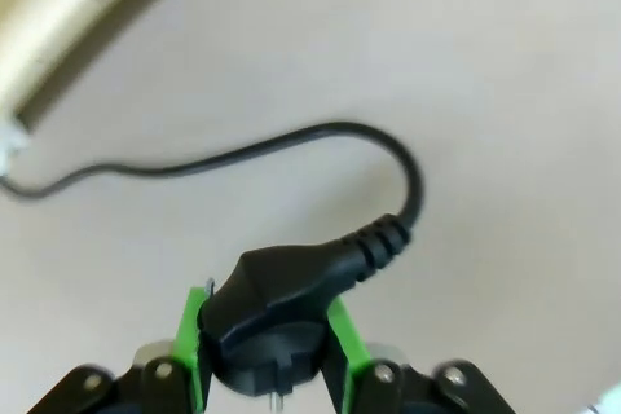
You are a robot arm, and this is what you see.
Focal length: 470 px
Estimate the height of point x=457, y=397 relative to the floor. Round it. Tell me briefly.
Its height is 0.19 meters.
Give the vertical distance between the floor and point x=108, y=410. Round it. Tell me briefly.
It's 0.21 meters up.
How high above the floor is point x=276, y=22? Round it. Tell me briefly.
It's 0.00 meters up.
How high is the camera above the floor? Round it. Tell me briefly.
It's 0.28 meters up.
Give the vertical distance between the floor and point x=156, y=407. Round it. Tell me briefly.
Its height is 0.20 meters.
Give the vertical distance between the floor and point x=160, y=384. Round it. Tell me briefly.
Its height is 0.20 meters.
